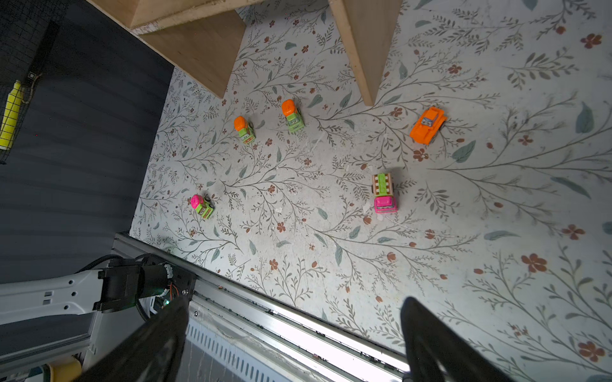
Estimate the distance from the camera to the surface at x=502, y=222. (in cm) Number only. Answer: 25.3
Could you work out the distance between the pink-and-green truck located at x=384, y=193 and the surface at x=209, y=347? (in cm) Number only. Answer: 42.4
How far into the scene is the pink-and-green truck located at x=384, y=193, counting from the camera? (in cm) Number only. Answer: 29.2
